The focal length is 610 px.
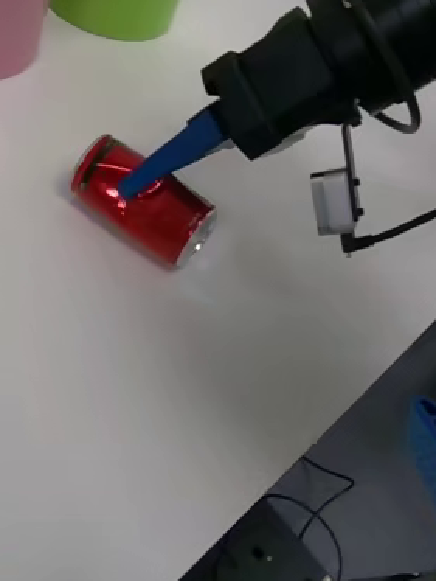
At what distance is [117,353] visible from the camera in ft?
1.324

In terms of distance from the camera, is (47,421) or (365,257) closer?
(47,421)

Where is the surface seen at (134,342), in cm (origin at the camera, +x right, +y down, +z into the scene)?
(-5.7, 3.4, 41.3)

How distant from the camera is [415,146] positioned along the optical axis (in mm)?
704

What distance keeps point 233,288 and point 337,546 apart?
95.3cm

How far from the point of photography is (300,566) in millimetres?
1043

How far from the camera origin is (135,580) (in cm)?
32.7

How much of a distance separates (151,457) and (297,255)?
0.228 m

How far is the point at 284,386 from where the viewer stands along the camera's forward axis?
43.6 centimetres

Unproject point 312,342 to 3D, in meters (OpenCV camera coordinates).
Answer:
(0.071, 0.039, 0.469)

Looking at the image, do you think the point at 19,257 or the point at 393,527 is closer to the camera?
the point at 19,257

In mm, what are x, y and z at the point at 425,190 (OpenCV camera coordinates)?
(222, -108, 657)

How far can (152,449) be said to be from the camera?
37.4 centimetres

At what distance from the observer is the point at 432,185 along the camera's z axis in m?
0.668

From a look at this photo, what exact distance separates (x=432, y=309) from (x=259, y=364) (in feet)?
0.618

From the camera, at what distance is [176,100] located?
59.1cm

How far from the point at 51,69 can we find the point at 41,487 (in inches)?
15.06

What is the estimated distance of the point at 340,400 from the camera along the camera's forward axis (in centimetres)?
44.6

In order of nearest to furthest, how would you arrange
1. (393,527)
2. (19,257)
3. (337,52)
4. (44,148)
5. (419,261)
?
1. (337,52)
2. (19,257)
3. (44,148)
4. (419,261)
5. (393,527)

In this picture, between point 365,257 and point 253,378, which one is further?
point 365,257

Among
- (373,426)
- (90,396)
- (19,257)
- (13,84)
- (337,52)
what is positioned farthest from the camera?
(373,426)

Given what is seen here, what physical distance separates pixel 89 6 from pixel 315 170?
27.8 centimetres

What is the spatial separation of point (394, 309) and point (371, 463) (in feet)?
3.183
